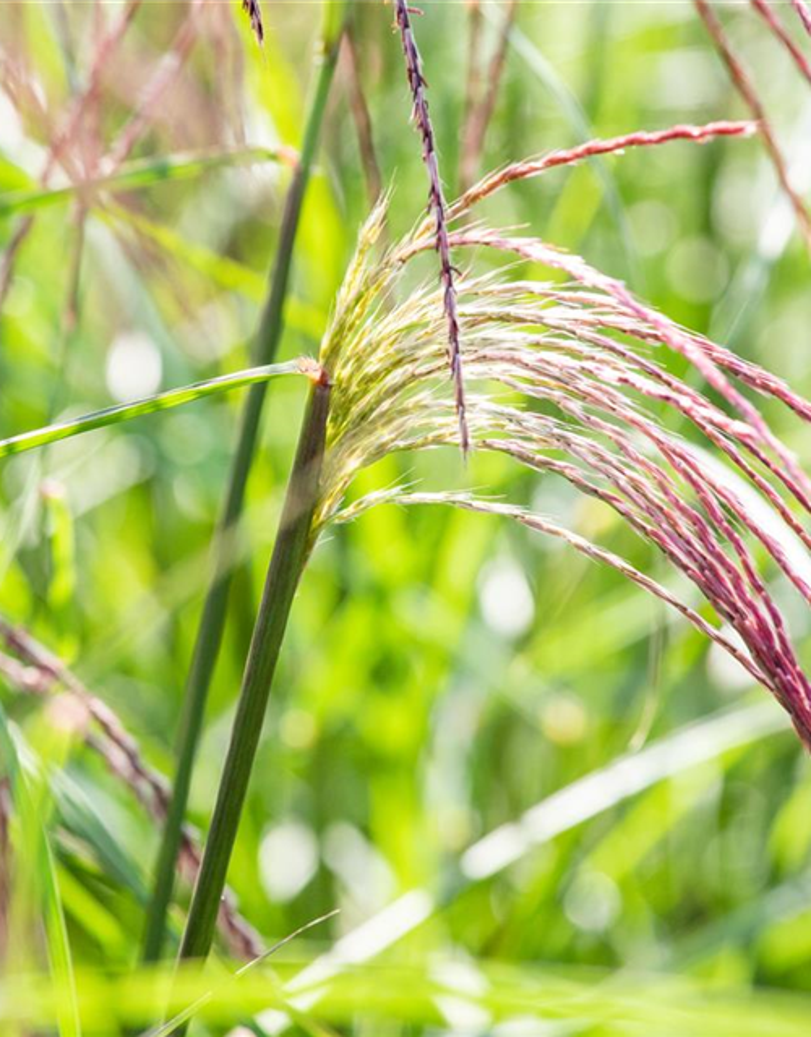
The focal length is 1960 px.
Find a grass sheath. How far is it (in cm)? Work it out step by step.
Location: (261, 668)
Edges: (193, 955), (325, 376)
Apparent size = sqrt((325 - 193)^2 + (955 - 376)^2) = 594 px
Physical size: about 12.4 cm
Depth = focal length * physical size / apparent size = 1960 * 12.4 / 594 = 40.9 cm
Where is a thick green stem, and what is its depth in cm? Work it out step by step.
Location: (234, 499)
Edges: (150, 960), (331, 7)
Apparent size = sqrt((331 - 150)^2 + (960 - 7)^2) = 970 px
Physical size: about 24.1 cm
Depth = focal length * physical size / apparent size = 1960 * 24.1 / 970 = 48.7 cm
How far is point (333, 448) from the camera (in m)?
0.405
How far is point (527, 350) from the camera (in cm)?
39.6
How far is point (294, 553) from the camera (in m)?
0.405
